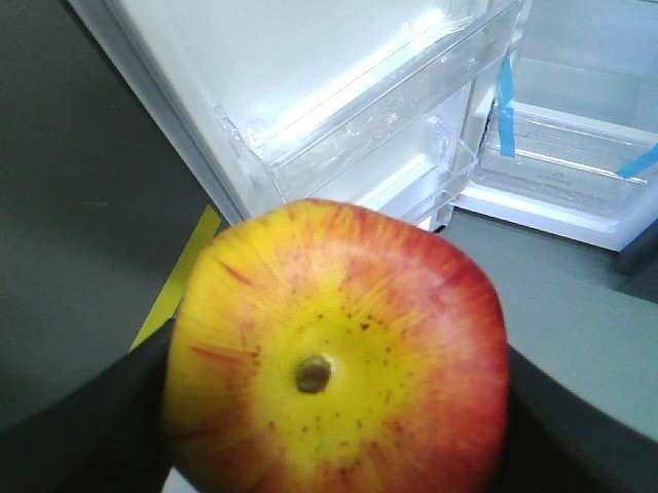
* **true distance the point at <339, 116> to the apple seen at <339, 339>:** 35 centimeters.
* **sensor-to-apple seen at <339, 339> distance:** 9 centimeters.
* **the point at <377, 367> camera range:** 8 centimeters.
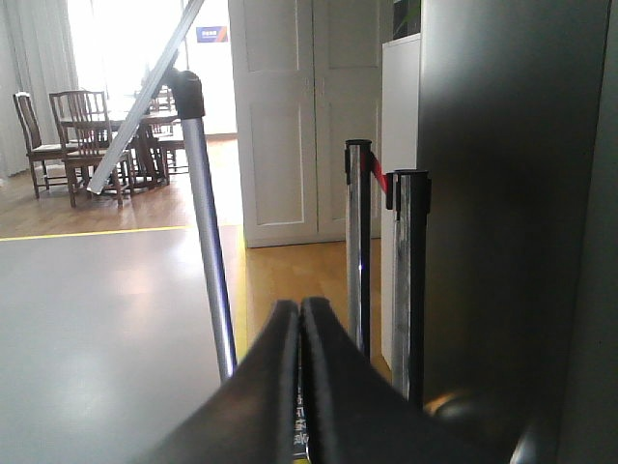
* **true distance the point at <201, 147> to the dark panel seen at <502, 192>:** 51 centimeters.
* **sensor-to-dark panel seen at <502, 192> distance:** 79 centimeters.
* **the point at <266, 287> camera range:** 224 centimeters.
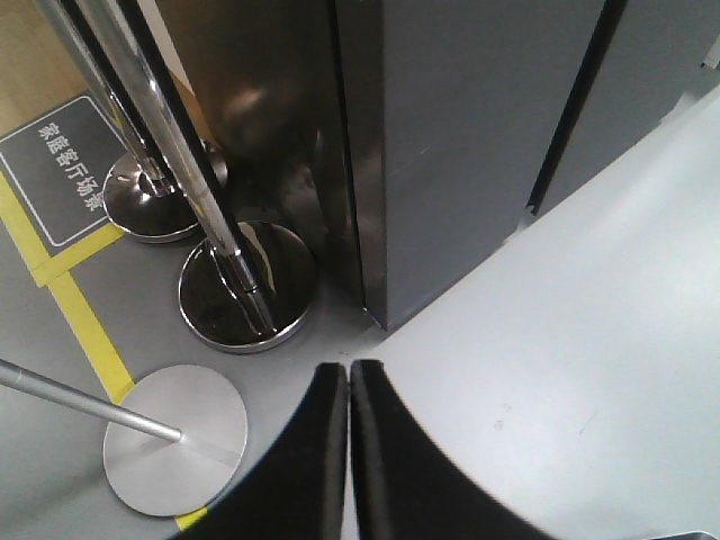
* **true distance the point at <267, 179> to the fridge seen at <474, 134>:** 56 centimeters.
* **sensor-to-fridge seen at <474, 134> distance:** 74 centimeters.
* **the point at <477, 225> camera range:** 101 centimeters.
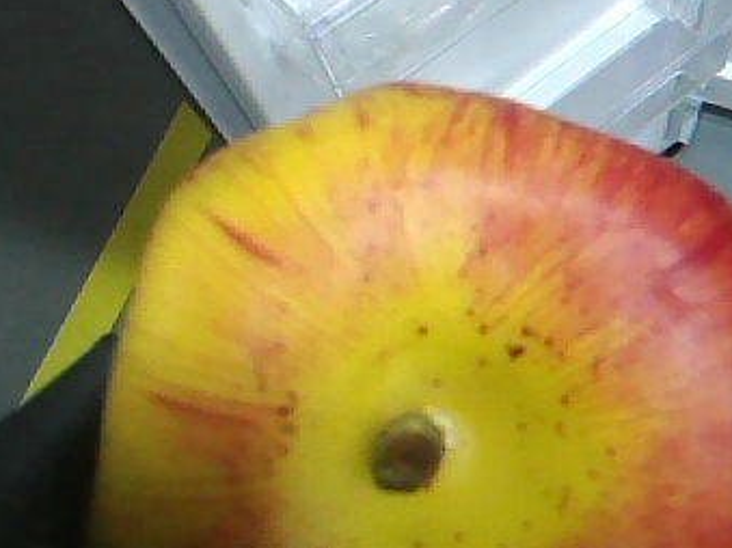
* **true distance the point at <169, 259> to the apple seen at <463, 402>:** 3 centimeters.
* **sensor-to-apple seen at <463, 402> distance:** 9 centimeters.
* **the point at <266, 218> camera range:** 9 centimeters.
